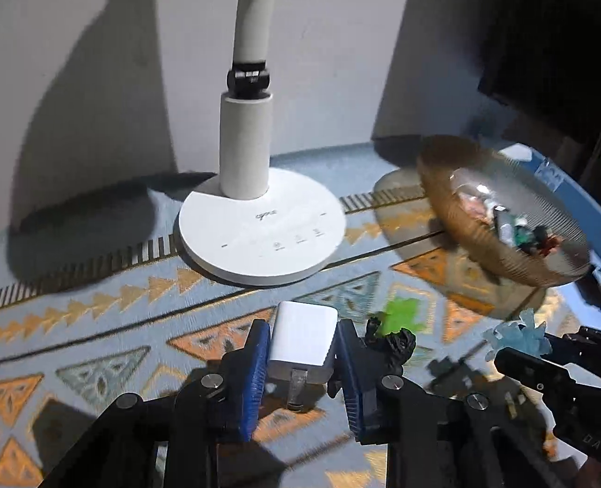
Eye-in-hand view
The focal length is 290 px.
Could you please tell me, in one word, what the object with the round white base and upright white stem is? Lamp
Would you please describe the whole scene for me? A dark gripper with blue pads is holding or closing around a small white block-shaped item above a surface covered with a patterned cloth of triangles and stripes. Behind it stands a white lamp with a round base, and to the right is a brownish see-through bowl with small items inside. A pale wall with shadows is in the background, and part of another dark gripper shows at the right edge.
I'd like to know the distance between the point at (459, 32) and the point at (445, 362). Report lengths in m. 0.454
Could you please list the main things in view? White lamp, see-through bowl with small items, white charger, patterned cloth, crumpled black item, light blue item, robot grippers.
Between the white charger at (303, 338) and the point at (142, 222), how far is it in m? 0.224
